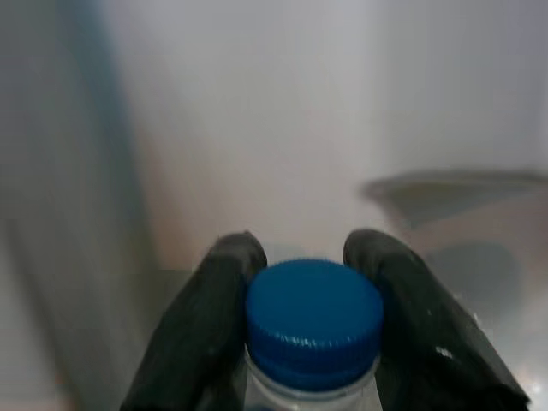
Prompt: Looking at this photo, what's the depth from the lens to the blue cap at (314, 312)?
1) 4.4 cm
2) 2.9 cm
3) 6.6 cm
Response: 3) 6.6 cm

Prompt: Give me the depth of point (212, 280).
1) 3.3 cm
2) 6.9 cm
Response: 2) 6.9 cm

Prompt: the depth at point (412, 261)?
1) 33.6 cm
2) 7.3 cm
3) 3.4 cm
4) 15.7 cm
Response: 2) 7.3 cm

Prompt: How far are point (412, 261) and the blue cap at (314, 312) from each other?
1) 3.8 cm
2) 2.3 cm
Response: 2) 2.3 cm

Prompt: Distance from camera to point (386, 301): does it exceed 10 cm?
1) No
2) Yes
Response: 1) No

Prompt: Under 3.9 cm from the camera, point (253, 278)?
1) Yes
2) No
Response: 2) No

